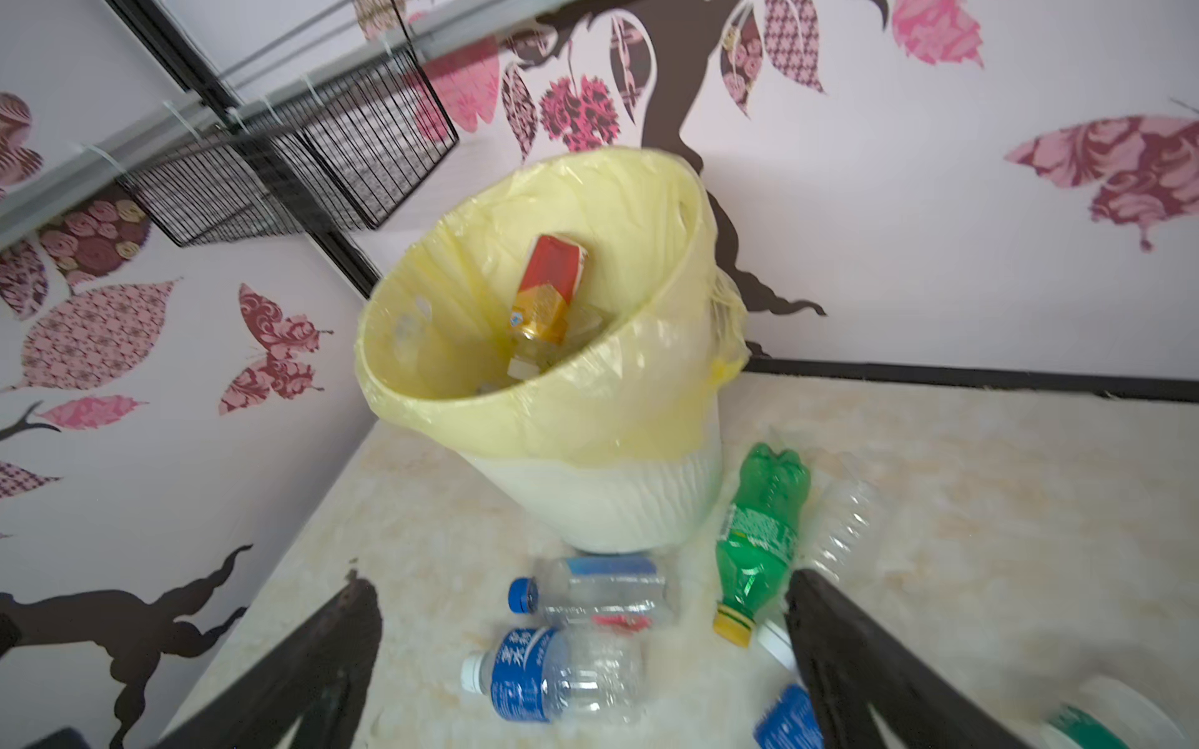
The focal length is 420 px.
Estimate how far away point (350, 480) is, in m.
0.658
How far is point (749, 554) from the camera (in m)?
0.352
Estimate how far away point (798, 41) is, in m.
0.328
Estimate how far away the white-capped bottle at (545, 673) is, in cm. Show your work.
Physical size: about 16.3 cm
Edges: (461, 672), (641, 676)
Size in pixels = sqrt((641 - 461)^2 + (676 - 672)^2) = 180 px
Distance = focal length * physical size / size in pixels = 420 * 16.3 / 180 = 38.0 cm
